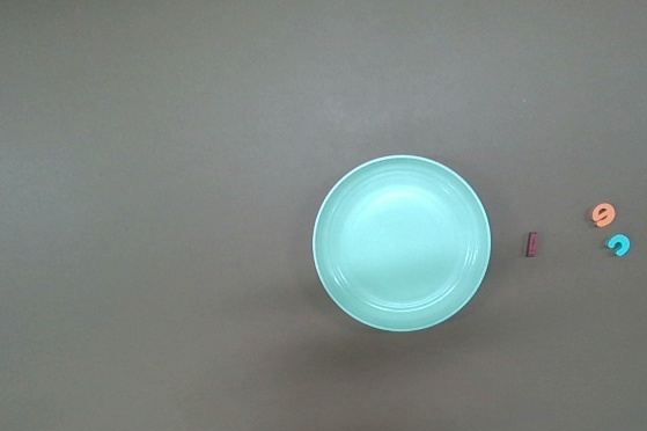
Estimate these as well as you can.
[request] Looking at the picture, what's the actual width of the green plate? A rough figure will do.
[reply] about 20 centimeters
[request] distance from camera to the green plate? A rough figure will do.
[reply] about 52 centimeters
